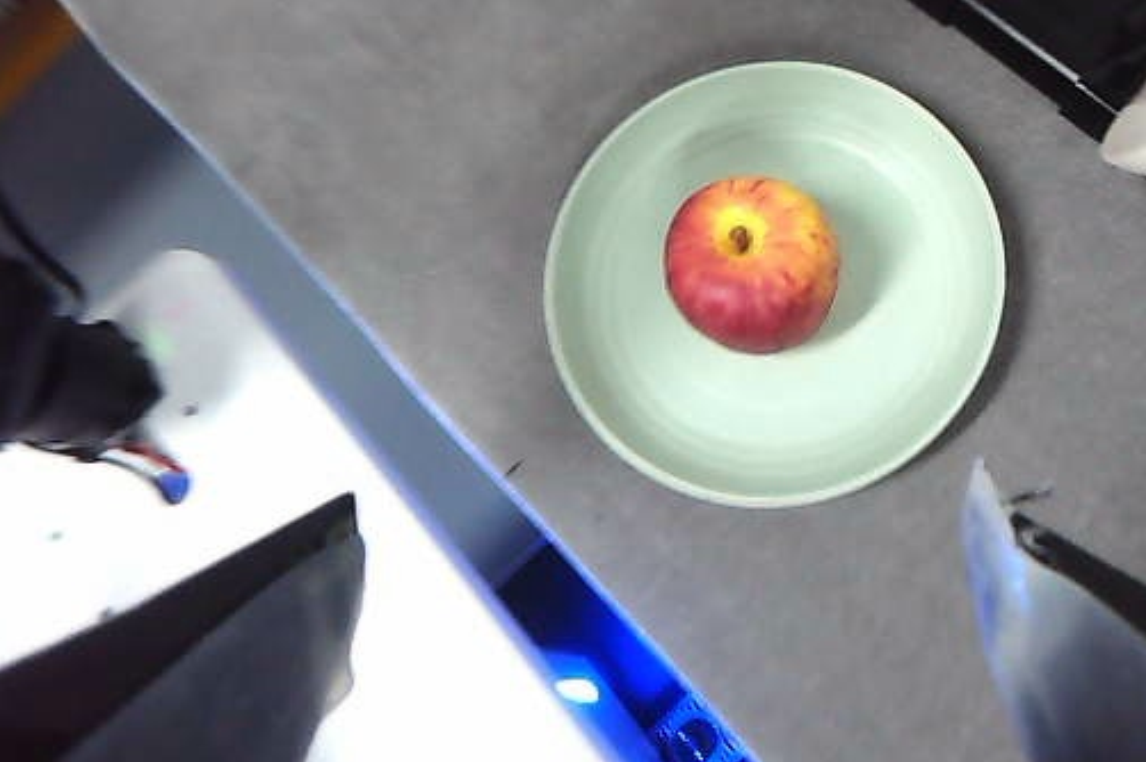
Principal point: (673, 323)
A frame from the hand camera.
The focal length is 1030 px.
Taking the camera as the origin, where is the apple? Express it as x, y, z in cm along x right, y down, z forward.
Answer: (3.0, -3.2, 40.2)
